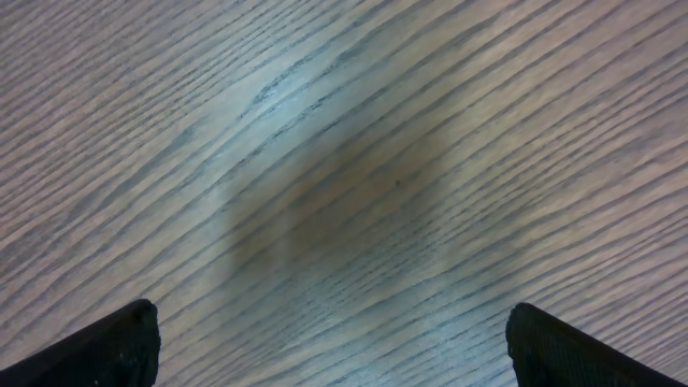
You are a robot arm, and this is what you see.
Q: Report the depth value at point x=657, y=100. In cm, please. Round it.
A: 17 cm or so.
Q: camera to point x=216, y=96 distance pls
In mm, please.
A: Point x=216, y=96 sits about 162 mm away.
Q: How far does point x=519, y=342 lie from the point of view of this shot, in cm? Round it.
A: Close to 9 cm.
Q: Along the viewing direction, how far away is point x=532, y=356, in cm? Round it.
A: It's about 8 cm away.
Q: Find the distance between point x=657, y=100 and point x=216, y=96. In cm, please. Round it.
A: I get 21 cm.
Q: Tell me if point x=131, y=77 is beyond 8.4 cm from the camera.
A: Yep.
